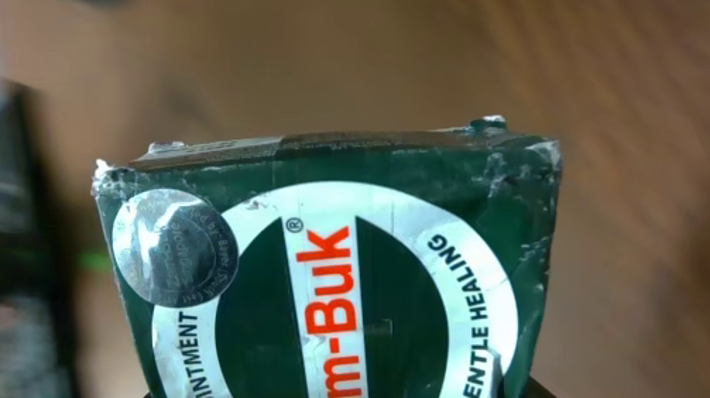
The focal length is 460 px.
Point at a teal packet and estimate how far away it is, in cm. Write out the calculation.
Position in the image: (331, 256)
Edges: (133, 331), (543, 299)
Size in pixels = sqrt((543 - 133)^2 + (331 - 299)^2) = 411 px
Actual size ≈ 6.1 cm
Distance = focal length * actual size / size in pixels = 460 * 6.1 / 411 = 6.8 cm
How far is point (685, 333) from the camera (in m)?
0.202
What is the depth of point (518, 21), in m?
0.258
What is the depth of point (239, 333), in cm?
6.8
